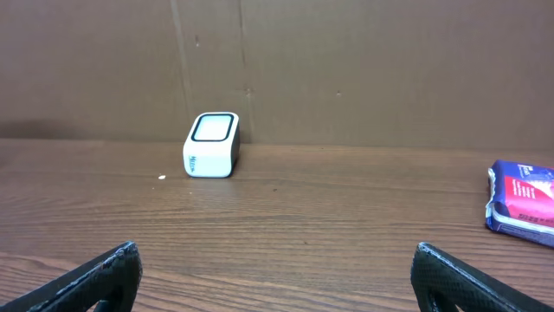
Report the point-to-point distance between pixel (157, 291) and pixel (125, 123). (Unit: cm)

53.0 centimeters

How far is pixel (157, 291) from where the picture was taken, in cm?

30.2 centimeters

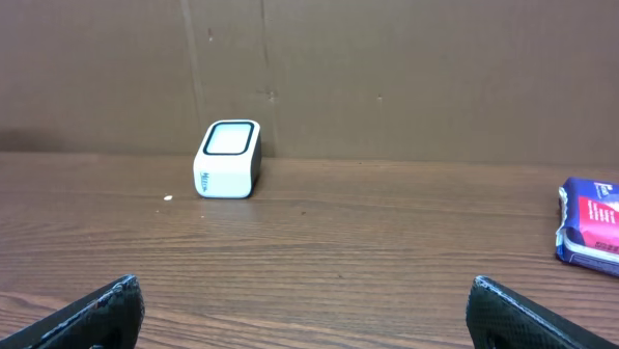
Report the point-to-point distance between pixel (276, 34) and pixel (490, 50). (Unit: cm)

34.7 centimeters

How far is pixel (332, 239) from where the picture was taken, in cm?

42.0 centimeters

